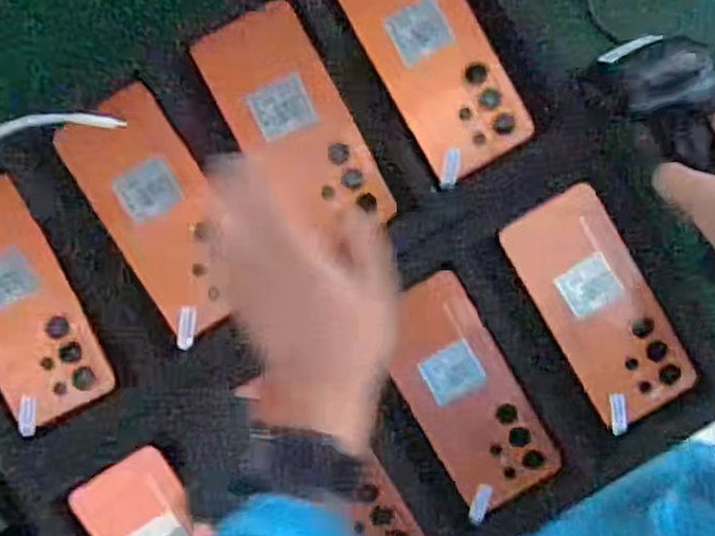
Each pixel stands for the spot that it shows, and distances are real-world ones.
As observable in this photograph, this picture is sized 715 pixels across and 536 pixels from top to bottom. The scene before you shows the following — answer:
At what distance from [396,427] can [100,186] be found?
270mm

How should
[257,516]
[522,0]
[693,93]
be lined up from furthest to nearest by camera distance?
[522,0]
[693,93]
[257,516]

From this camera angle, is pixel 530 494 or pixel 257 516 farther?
pixel 530 494

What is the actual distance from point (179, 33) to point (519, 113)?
23.9 cm

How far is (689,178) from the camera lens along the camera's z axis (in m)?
0.453

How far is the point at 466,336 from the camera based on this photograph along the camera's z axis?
54.8 centimetres

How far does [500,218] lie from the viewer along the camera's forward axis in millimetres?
539

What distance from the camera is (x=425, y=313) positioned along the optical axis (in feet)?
1.794

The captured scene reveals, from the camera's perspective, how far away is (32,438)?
0.557m

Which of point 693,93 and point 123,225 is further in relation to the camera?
point 123,225

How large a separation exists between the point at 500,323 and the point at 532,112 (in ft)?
0.499

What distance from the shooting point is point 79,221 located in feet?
1.823

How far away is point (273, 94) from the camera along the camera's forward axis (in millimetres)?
536

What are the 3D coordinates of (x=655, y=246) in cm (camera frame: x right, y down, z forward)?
(21.4, -1.6, 53.4)

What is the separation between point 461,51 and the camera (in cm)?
52.6

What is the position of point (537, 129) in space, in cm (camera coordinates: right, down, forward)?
(12.7, -9.7, 52.9)

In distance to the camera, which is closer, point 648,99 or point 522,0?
point 648,99

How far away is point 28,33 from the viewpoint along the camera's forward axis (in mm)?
489

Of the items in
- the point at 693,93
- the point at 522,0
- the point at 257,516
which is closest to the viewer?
the point at 257,516

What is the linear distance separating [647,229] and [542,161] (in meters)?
0.090

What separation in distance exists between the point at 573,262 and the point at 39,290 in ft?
1.251

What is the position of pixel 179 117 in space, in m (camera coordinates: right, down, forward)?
(-0.123, -0.105, 0.535)

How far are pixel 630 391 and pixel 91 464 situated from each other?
396 mm
